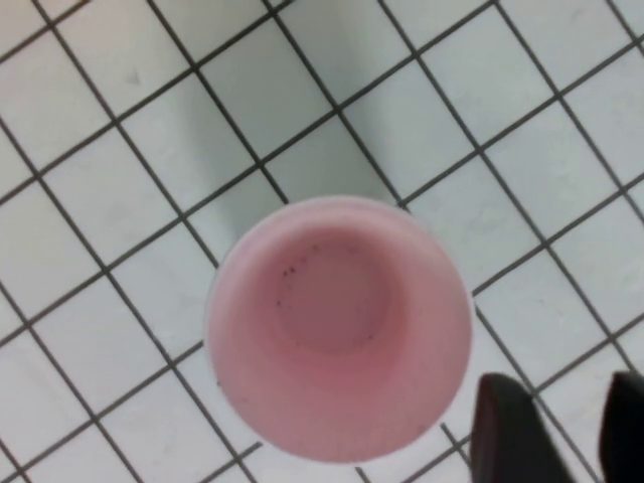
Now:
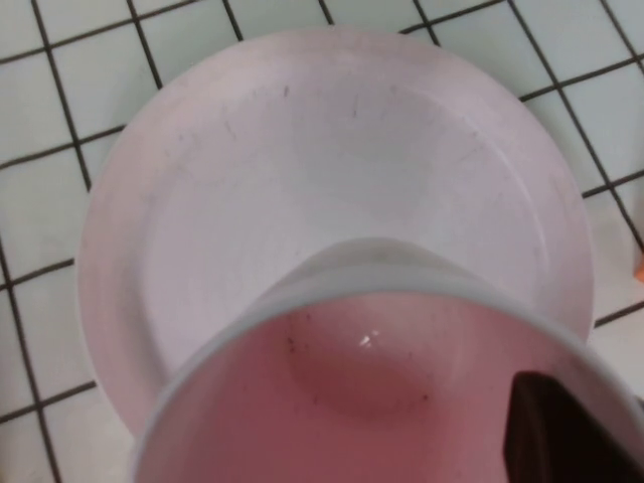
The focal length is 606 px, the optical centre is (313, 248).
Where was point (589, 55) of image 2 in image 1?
out of view
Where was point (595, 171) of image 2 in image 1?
out of view
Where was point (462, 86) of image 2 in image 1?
out of view
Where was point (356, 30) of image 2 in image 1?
out of view
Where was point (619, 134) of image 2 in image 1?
out of view
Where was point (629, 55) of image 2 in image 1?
out of view
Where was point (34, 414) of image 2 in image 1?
out of view
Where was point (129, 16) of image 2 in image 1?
out of view
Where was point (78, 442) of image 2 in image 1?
out of view
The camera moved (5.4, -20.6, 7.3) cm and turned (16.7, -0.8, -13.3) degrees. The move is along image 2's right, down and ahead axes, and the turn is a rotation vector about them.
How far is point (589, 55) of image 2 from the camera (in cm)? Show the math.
Same point in image 1: out of view, so can't triangulate
Estimated depth ≈ 31.7 cm
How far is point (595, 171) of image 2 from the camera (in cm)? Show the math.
Same point in image 1: out of view, so can't triangulate
Estimated depth ≈ 30.4 cm
